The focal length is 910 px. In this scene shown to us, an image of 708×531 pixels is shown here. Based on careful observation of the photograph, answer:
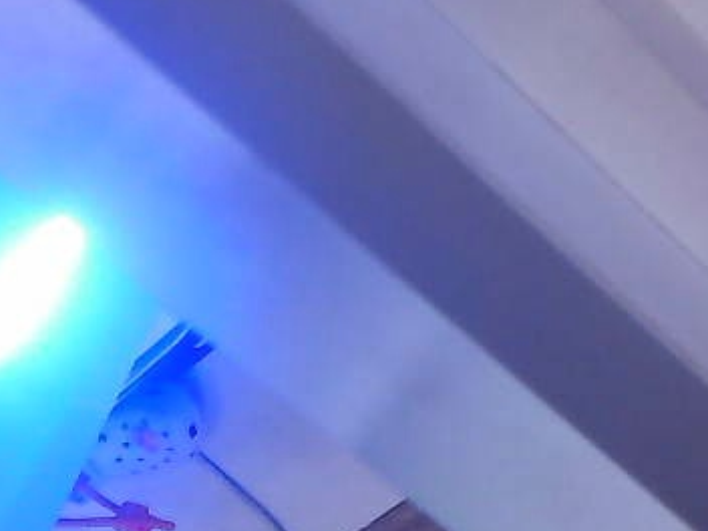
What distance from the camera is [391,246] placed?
0.302 feet

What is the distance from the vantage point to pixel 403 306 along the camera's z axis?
9.0 centimetres

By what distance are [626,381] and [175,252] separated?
5.9cm

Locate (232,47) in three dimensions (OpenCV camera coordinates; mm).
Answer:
(-13, -23, 97)

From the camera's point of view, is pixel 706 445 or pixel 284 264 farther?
pixel 706 445

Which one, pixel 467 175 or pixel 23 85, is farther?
pixel 467 175

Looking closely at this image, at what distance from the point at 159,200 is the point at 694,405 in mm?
80

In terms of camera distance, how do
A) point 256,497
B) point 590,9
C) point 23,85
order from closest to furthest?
point 23,85
point 590,9
point 256,497

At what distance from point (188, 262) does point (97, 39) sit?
0.022 metres

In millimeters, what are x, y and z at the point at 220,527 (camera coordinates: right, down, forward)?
(-166, 325, 1129)

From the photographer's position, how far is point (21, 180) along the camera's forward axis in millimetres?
88

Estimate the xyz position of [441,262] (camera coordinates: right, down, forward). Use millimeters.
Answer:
(9, 0, 98)

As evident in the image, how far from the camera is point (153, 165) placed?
0.087m

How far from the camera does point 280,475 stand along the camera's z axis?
3.560ft

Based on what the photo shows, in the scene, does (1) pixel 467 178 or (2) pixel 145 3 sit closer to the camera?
(2) pixel 145 3

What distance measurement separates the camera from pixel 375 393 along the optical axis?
0.308ft

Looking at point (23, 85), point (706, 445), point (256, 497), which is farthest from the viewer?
point (256, 497)

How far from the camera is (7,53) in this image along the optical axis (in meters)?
0.084

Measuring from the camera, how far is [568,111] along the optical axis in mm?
177

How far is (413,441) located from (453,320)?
0.014m

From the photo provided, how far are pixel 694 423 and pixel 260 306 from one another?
0.064m

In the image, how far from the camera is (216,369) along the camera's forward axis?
1.021 metres
